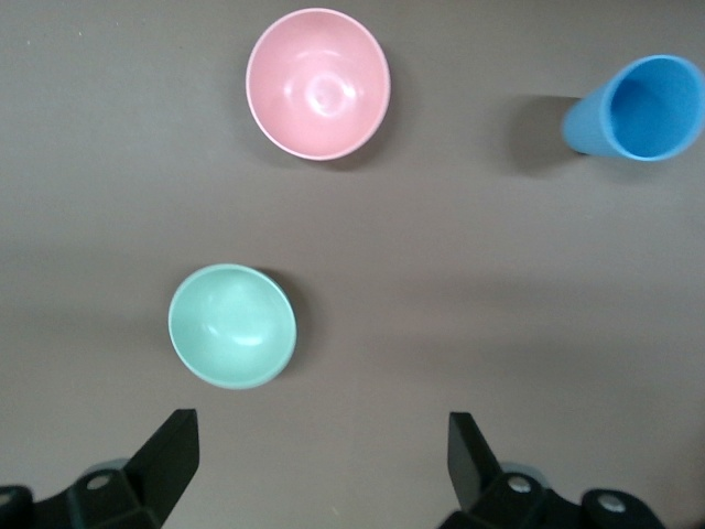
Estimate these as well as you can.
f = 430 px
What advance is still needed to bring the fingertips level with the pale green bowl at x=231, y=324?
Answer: 335 millimetres
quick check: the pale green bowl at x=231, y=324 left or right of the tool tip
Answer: left
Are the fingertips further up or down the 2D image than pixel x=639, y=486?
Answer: up
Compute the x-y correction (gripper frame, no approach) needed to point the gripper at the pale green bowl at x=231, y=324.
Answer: 131 millimetres left, 48 millimetres down
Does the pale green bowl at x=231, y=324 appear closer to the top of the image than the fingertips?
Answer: yes
